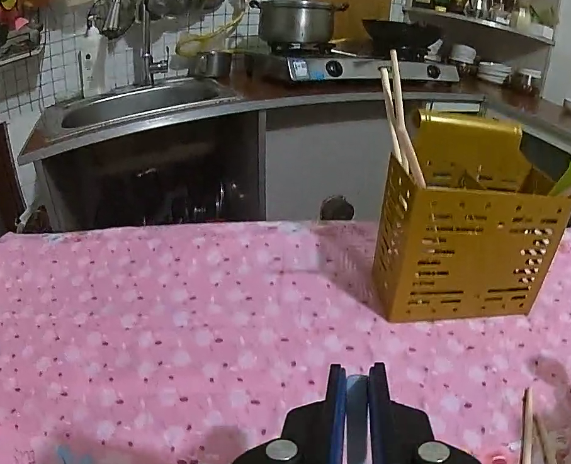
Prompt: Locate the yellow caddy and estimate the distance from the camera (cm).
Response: (470, 258), 28 cm

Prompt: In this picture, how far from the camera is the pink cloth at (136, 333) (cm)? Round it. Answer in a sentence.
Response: The camera sees the pink cloth at (136, 333) at a depth of 31 cm.

